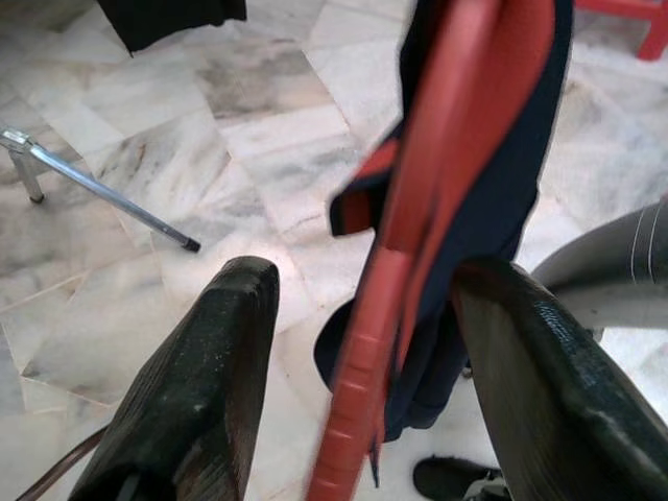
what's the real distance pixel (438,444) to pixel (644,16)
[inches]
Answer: 44.5 inches
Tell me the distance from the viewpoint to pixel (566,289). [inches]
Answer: 15.1 inches
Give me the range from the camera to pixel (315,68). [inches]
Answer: 46.5 inches
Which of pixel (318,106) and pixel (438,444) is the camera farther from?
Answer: pixel (318,106)
